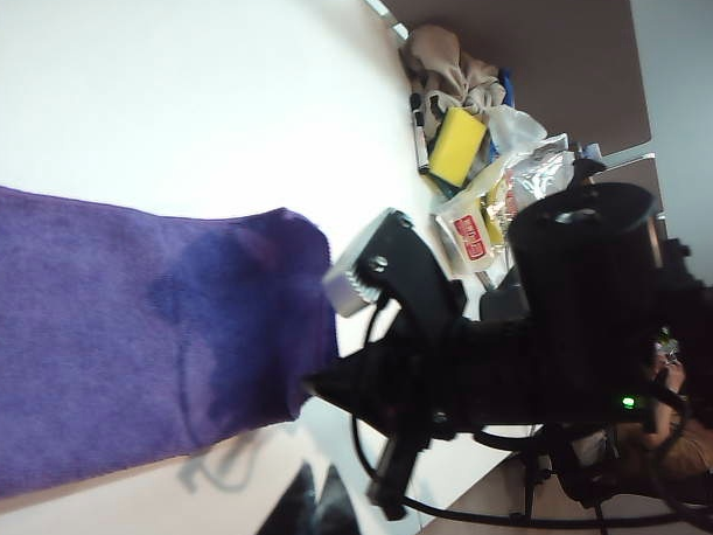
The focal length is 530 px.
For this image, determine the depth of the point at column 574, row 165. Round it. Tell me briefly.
92 cm or so.
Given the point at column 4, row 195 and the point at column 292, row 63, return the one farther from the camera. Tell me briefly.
Looks like the point at column 292, row 63.
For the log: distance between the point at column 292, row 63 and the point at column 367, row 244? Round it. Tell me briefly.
Around 38 cm, point to point.
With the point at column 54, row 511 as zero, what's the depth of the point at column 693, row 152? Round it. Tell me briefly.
262 cm more distance.
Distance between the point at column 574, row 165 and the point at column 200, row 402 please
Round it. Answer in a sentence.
That's roughly 79 cm.
